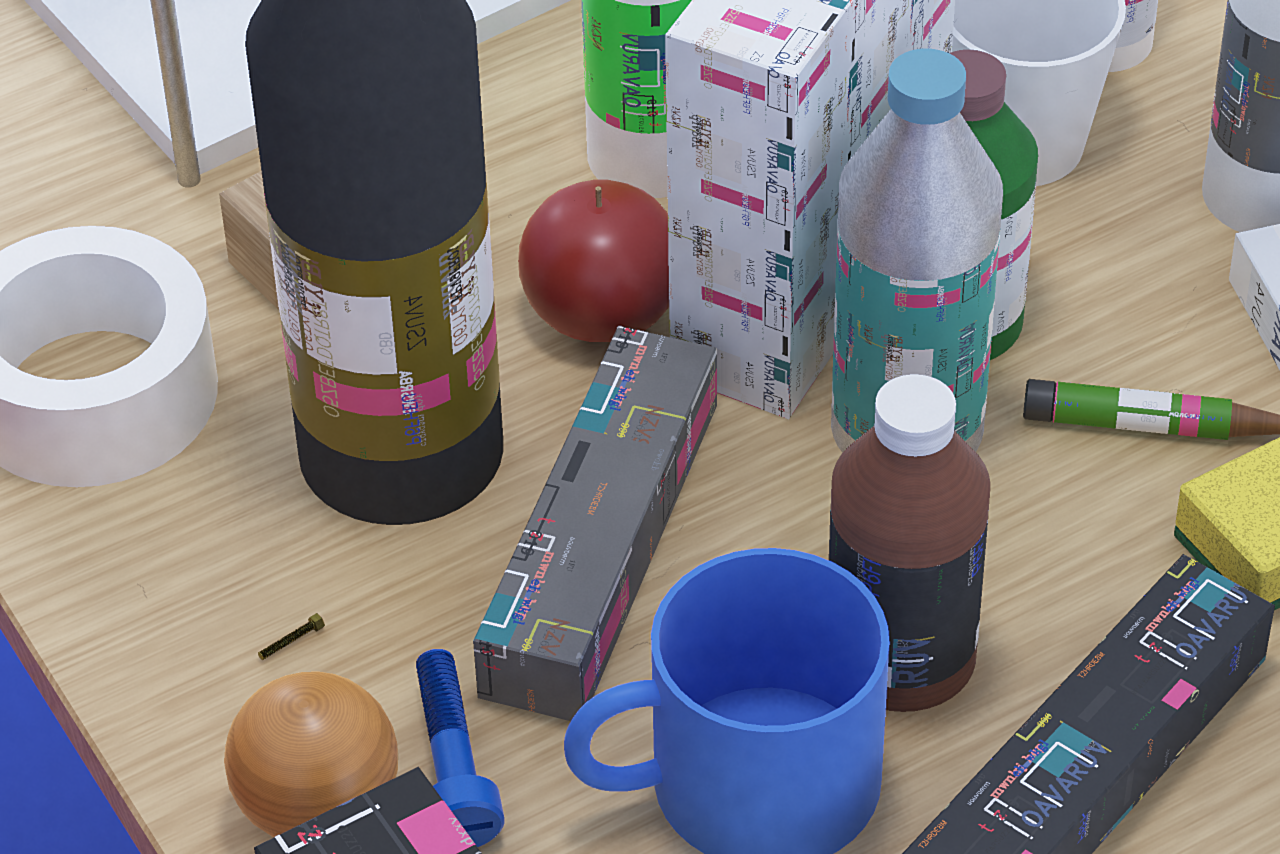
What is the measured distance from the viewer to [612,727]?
1.408 meters

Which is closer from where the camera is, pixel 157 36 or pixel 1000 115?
pixel 1000 115

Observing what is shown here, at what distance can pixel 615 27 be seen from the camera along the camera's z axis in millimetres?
1546

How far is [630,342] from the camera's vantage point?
1.501 meters

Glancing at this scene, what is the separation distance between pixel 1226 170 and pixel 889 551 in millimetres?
331

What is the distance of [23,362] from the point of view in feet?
5.091

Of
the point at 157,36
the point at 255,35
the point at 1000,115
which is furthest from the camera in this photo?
the point at 157,36

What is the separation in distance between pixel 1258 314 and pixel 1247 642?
20.5cm

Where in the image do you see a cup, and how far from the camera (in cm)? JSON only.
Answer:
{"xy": [1051, 86], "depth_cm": 156.0}

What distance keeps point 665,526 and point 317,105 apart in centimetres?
26.5

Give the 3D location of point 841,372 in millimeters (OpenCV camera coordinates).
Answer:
(84, -23, 1475)

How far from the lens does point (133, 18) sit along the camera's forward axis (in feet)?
5.532

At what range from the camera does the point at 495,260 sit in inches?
62.62

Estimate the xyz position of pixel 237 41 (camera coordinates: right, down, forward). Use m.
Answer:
(-0.191, -0.183, 1.673)

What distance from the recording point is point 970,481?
1.342 meters

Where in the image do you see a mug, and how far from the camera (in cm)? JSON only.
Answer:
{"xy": [764, 672], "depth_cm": 140.8}

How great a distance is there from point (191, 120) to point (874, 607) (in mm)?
446

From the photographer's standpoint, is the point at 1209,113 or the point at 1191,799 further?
the point at 1209,113

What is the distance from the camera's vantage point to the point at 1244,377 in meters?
1.533
